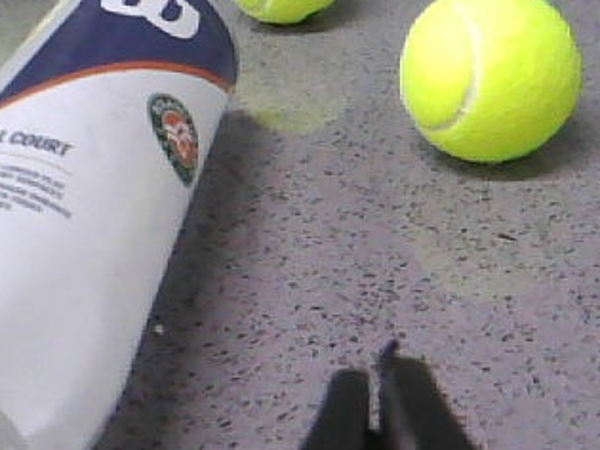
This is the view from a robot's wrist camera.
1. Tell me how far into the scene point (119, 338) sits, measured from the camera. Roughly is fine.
Roughly 23 centimetres from the viewpoint.
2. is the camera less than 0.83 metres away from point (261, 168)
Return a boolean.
true
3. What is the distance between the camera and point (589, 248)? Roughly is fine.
I'd say 30 centimetres.
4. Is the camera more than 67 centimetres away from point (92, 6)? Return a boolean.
false
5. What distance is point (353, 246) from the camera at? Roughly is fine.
The depth is 32 centimetres.
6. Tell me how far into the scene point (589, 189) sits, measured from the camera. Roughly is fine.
33 centimetres, roughly.
